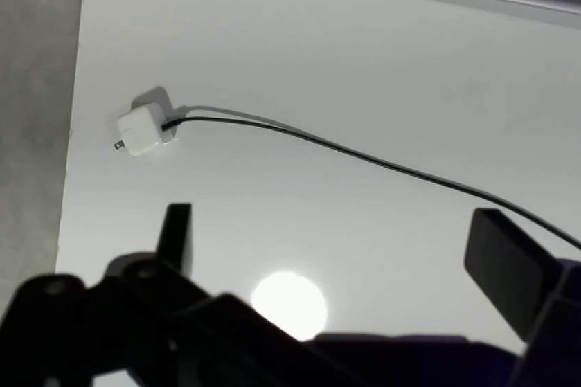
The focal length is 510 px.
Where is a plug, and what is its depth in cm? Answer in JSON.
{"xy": [140, 124], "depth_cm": 52.3}
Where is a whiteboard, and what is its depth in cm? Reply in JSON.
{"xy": [521, 106], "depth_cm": 41.8}
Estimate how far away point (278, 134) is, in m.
0.499
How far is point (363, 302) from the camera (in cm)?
50.5
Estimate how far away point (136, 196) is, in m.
0.580
